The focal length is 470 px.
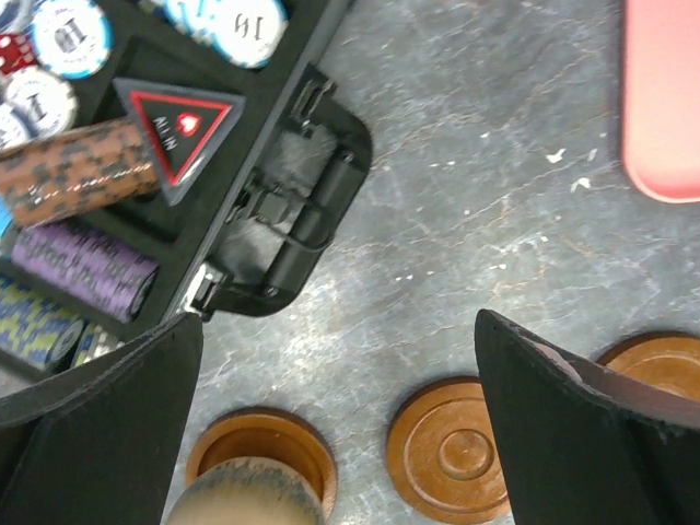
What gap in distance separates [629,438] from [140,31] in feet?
0.875

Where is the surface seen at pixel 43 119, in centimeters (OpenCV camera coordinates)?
(-16.2, -7.5, 24.4)

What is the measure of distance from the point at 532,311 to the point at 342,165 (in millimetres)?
159

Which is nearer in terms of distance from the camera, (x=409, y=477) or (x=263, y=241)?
(x=263, y=241)

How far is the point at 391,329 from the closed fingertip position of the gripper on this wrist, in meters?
0.177

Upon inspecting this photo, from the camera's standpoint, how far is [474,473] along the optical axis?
333 mm

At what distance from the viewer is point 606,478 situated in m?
0.076

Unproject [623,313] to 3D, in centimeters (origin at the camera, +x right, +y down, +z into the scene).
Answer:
(18.2, 3.4, 31.5)

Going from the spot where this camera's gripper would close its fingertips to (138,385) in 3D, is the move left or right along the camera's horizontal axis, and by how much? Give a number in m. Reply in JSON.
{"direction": "left", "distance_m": 0.042}

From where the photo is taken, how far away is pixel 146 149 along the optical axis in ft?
0.760

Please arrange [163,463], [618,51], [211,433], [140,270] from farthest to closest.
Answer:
[211,433] → [618,51] → [140,270] → [163,463]

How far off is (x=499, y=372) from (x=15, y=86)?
0.888 feet

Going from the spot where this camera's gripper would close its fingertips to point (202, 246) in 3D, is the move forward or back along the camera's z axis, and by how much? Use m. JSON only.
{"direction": "forward", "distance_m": 0.110}

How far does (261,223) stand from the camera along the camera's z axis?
28.2cm

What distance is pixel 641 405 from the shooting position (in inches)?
3.01

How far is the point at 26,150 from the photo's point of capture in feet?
0.716

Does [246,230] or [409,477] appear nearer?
[246,230]

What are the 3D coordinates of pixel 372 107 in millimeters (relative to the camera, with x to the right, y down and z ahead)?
(14, -96, 294)

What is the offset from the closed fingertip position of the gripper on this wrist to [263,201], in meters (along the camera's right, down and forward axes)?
(-0.047, -0.055, 0.127)

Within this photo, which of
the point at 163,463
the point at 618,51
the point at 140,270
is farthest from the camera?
the point at 618,51

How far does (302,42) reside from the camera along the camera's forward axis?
0.238m

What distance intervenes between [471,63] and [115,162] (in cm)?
21.1

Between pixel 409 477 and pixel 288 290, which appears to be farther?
pixel 409 477

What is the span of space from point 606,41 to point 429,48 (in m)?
0.106

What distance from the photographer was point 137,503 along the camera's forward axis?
102 millimetres

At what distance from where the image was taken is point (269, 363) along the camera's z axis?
0.327m

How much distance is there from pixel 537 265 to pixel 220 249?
0.209 m
